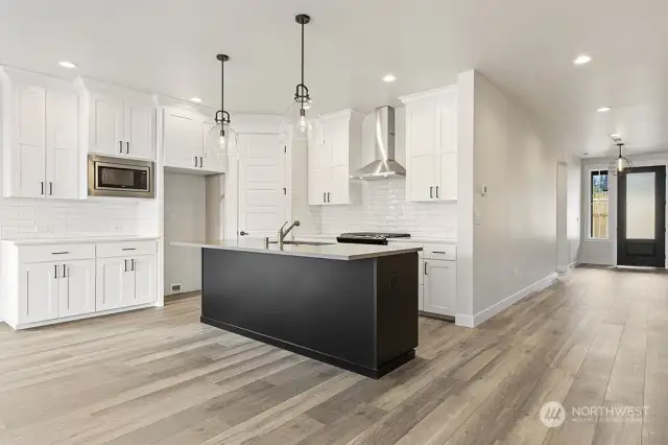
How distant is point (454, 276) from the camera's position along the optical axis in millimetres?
4500

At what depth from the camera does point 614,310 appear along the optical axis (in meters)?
5.06

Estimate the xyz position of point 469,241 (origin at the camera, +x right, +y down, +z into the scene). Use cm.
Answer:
(144, 21, 432)

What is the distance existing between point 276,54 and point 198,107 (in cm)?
223

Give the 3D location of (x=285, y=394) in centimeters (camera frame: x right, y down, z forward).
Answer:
(-32, 112, 265)

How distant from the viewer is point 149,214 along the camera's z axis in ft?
17.7

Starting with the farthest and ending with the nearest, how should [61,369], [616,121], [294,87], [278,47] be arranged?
[616,121]
[294,87]
[278,47]
[61,369]

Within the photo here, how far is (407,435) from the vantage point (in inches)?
84.6

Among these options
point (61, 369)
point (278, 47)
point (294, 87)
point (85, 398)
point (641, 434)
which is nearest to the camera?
point (641, 434)

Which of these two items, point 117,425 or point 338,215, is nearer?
point 117,425

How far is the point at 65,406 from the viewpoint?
8.10 feet

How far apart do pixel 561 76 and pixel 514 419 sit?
3.74 meters

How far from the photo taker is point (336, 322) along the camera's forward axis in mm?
3156

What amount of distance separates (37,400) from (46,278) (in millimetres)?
2133

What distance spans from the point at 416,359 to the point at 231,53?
10.6 ft

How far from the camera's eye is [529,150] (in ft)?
20.1

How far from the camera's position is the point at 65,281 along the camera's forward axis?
4383mm

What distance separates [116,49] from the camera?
3791mm

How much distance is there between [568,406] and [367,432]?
1.29 m

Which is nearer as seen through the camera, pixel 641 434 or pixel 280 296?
pixel 641 434

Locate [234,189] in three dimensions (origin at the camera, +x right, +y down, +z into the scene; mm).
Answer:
(-1482, -489, 6035)

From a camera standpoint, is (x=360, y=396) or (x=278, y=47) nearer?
(x=360, y=396)

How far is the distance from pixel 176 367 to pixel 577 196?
979 cm
